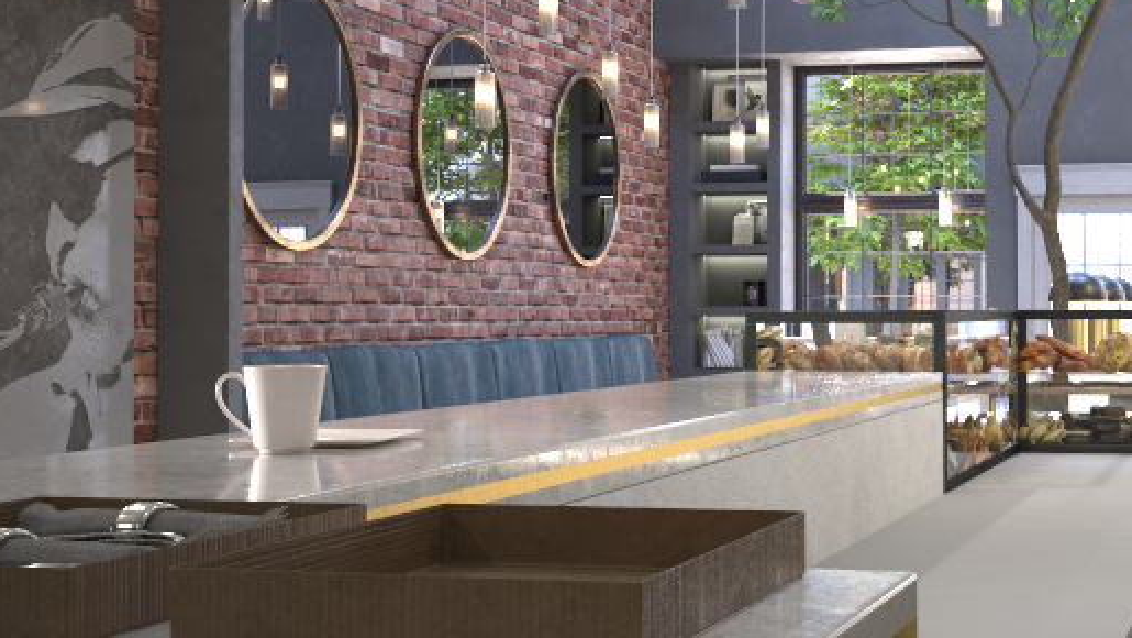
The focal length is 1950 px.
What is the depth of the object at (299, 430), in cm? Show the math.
Endpoints: (234, 427), (414, 428)
True size ≈ 20.8 cm
Apparent size = √((414 - 234)² + (428 - 427)²) = 180 px
Distance = focal length × true size / apparent size = 1950 × 20.8 / 180 = 225.3 cm
